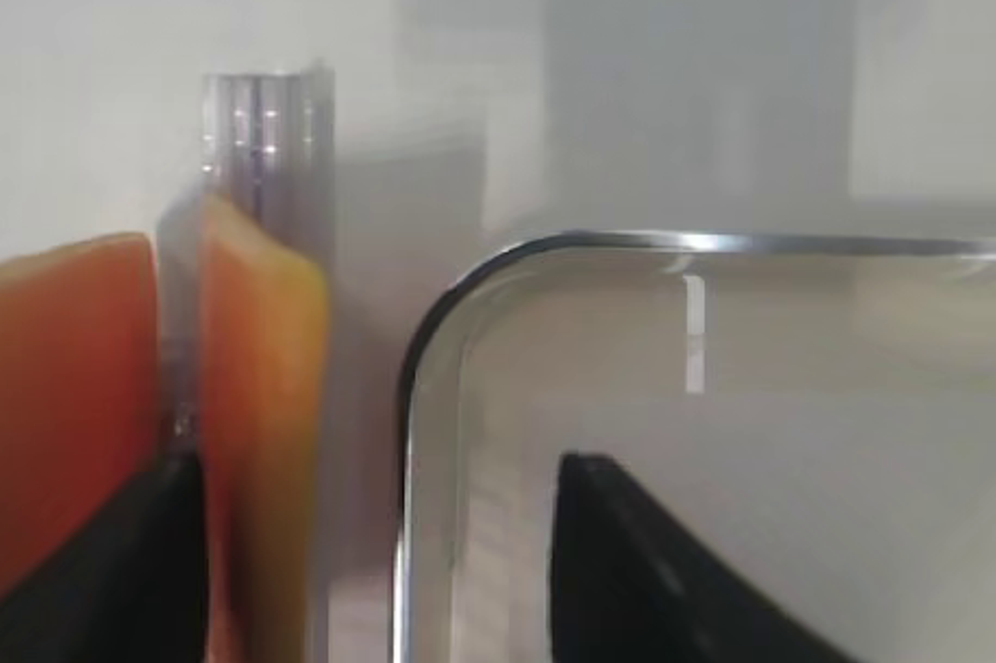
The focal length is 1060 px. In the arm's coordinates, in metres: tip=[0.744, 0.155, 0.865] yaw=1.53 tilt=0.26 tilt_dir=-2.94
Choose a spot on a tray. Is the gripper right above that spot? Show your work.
Tray: at (425, 348)
Going straight down, the gripper lands at: (400, 357)
Offset right in the image ≈ 0.005 m
Offset up in the image ≈ 0.002 m
Image right, in the arm's axes = (cos(yaw), sin(yaw)) = (cos(1.53), sin(1.53)) = (0.041, 0.999)
Image up, in the arm's axes = (-sin(yaw), cos(yaw)) = (-0.999, 0.041)
Move = offset right × image right + offset up × image up = 0.005 × (0.041, 0.999) + 0.002 × (-0.999, 0.041) = (-0.002, 0.005) m
Target = tip + move = (0.744, 0.155) + (-0.002, 0.005) = (0.742, 0.160) m
Length of the move = √((-0.002)² + 0.005²) = 0.005 m
Lined up (within 0.02 m)? 0.005 < 0.02, so yes
